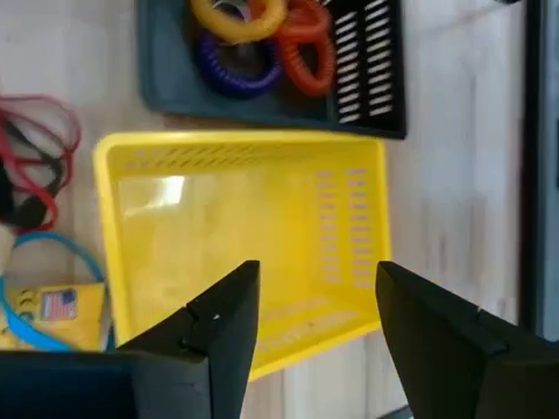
axial distance tip to the yellow tray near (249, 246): 118 mm
lateral gap from the gripper to the yellow tray: left: 32 mm
